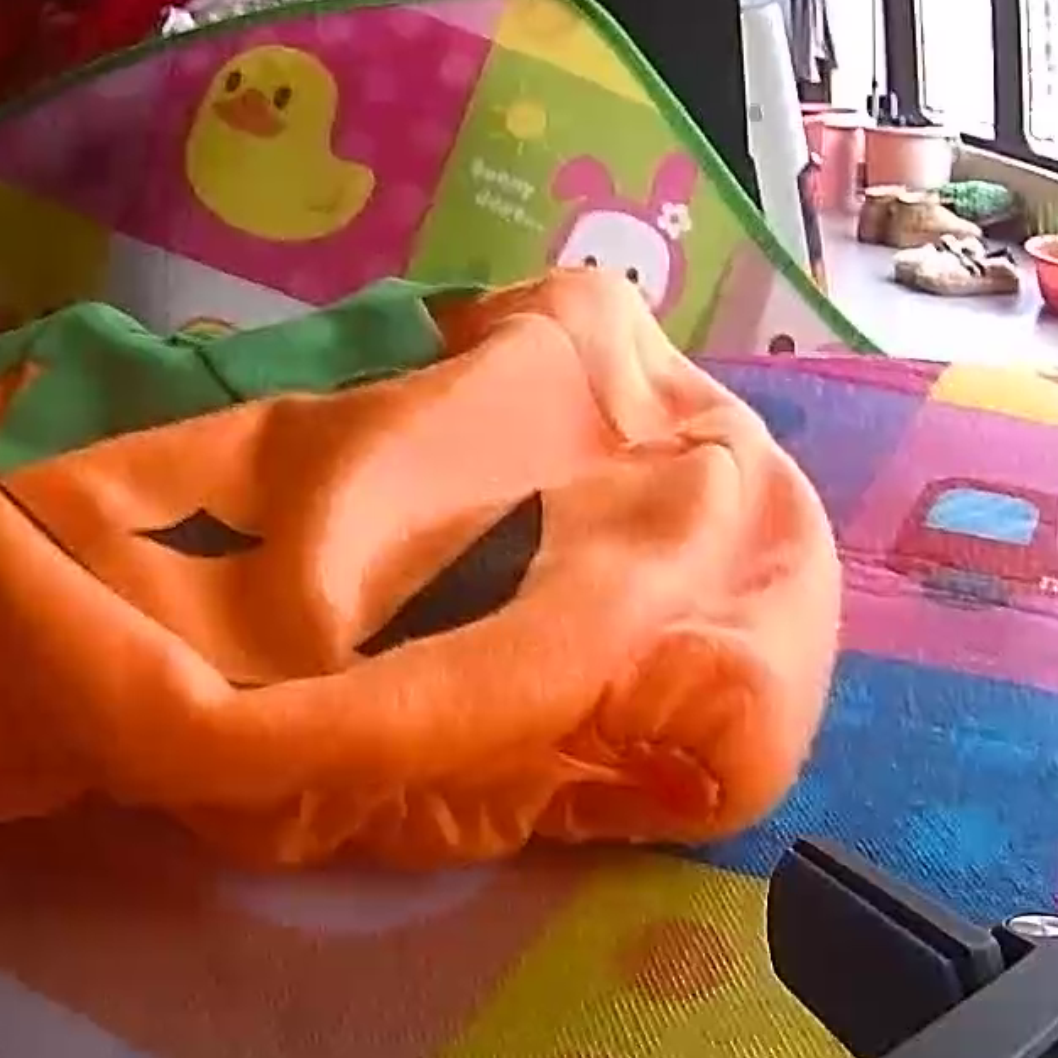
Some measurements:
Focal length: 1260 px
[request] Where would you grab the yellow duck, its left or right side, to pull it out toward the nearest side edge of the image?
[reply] Left
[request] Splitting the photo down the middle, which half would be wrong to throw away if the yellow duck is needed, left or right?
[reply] Left
